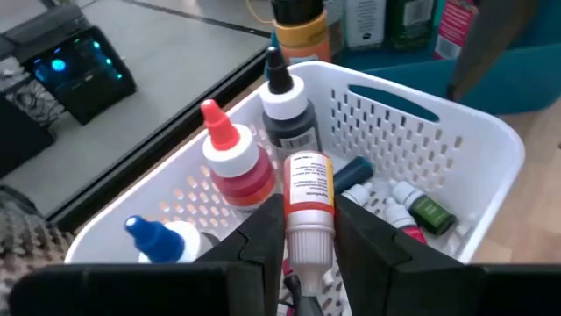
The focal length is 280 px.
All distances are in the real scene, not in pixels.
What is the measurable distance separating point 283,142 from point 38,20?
2.417 meters

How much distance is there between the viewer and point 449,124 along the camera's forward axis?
6.18 inches

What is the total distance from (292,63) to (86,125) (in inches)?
84.02

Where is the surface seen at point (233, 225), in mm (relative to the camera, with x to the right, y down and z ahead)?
(-39, 51, 225)

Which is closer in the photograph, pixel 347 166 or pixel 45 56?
pixel 347 166

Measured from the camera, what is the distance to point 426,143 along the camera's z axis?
0.581ft

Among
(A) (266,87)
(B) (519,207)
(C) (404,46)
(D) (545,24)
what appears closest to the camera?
(A) (266,87)

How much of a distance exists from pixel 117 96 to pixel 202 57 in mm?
680

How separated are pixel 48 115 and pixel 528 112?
8.527 feet

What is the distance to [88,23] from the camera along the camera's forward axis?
1.835m

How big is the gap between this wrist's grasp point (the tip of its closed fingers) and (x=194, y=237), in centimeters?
4.9

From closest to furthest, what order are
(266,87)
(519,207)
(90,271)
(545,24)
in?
1. (90,271)
2. (266,87)
3. (519,207)
4. (545,24)

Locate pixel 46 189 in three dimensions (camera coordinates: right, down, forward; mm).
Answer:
(-1327, 159, 1578)

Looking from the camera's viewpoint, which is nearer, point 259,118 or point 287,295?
point 287,295

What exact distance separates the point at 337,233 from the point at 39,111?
2629 mm

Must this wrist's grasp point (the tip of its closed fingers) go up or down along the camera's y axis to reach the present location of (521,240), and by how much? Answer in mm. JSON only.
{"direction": "down", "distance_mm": 32}

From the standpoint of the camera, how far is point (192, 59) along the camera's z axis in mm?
2210

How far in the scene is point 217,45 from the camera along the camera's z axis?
228.1 centimetres

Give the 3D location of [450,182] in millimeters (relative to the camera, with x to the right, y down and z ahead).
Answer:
(105, 13, 177)

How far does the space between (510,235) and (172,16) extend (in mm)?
3334

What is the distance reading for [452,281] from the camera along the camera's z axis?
0.040m

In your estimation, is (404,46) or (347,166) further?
(404,46)

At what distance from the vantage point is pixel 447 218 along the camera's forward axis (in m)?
0.177

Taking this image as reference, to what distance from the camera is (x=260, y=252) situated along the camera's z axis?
65 mm

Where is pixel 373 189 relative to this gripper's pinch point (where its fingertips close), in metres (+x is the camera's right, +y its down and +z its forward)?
(0.060, 0.003, 0.109)

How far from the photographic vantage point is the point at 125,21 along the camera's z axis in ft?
9.897

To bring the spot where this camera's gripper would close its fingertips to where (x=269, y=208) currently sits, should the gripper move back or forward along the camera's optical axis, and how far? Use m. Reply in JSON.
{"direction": "back", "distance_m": 0.018}
